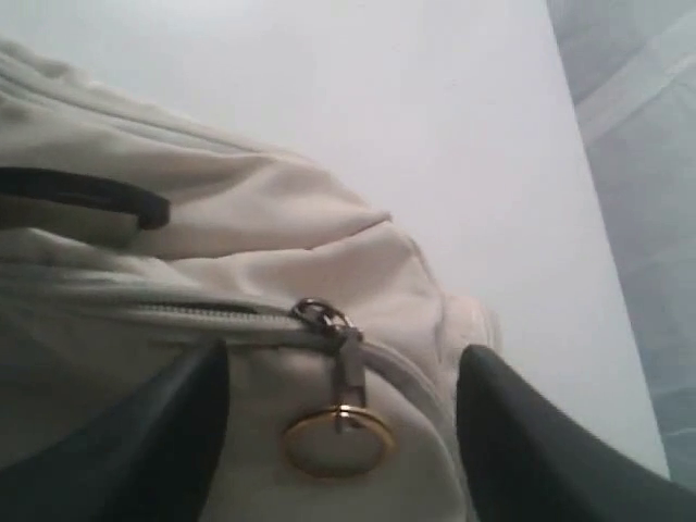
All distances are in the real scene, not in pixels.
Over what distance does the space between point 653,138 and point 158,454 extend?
62.2 cm

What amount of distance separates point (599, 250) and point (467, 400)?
41.2 centimetres

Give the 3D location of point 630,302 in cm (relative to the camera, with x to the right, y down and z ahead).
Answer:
(29.2, 6.6, 55.8)

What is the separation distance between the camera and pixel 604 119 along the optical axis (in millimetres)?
632

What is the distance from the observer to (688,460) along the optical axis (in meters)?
0.48

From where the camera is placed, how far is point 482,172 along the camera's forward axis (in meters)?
0.45

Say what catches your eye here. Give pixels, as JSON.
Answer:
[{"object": "gold ring", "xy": [339, 440]}]

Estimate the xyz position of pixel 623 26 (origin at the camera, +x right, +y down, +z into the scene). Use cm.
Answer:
(32.2, -24.7, 63.0)

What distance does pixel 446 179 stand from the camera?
427 millimetres

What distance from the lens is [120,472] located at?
6.6cm

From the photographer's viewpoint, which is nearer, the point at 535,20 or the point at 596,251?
the point at 596,251

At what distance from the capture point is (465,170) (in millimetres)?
441

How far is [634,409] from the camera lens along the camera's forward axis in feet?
1.35

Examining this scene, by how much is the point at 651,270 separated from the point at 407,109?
309mm

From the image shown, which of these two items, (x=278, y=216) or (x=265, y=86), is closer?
(x=278, y=216)

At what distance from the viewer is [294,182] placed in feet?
0.60

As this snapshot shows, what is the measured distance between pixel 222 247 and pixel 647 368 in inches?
20.01

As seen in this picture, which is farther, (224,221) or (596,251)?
(596,251)
